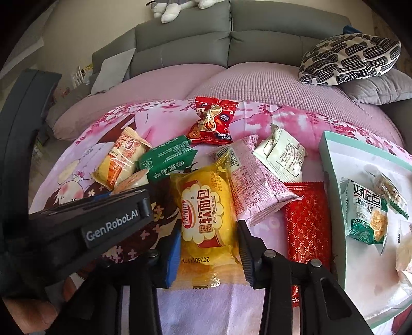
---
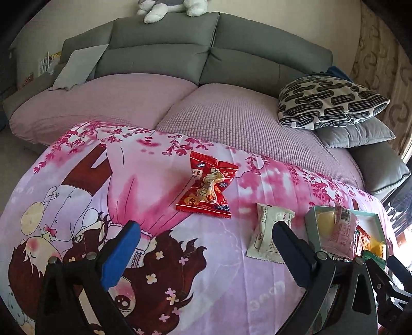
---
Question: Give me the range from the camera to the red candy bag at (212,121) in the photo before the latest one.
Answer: The camera is 20.9 cm from the red candy bag at (212,121) in the photo before the latest one.

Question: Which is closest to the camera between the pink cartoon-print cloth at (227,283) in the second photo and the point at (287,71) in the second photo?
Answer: Going with the pink cartoon-print cloth at (227,283) in the second photo.

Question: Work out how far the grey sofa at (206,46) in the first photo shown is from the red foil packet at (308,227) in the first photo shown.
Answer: roughly 98.4 cm

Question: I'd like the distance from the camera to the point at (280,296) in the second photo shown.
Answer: Depth: 13.9 cm.

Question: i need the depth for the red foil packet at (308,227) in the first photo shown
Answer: I'd say 11.8 cm.

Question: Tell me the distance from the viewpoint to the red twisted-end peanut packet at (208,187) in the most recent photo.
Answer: Approximately 19.7 cm.

